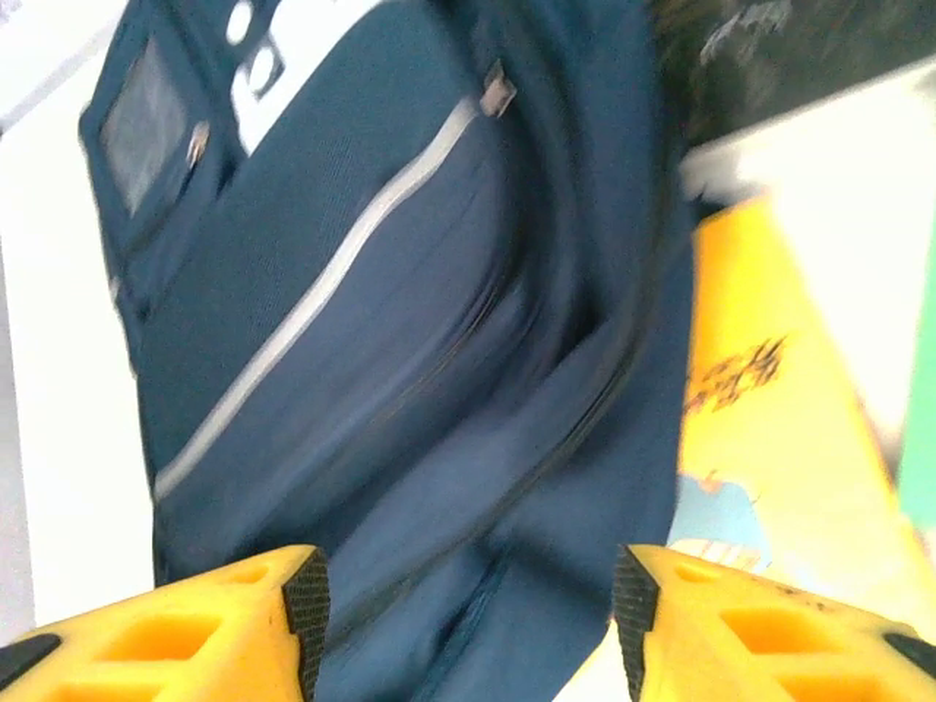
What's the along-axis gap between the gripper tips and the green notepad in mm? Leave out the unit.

88

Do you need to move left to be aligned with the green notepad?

nope

